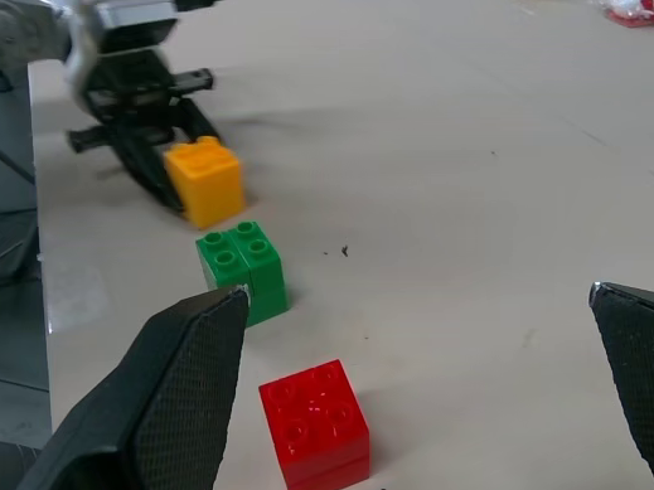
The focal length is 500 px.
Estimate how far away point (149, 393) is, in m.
0.061
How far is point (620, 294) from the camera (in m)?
0.090
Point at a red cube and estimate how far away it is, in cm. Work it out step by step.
Position in the image: (314, 428)
Opposite edges: (275, 447), (363, 415)
Apparent size = √((363 − 275)² + (447 − 415)²) = 94 px
Real size ≈ 2.9 cm
Depth = focal length × real size / apparent size = 500 × 2.9 / 94 = 15.4 cm
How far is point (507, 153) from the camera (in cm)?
35.8
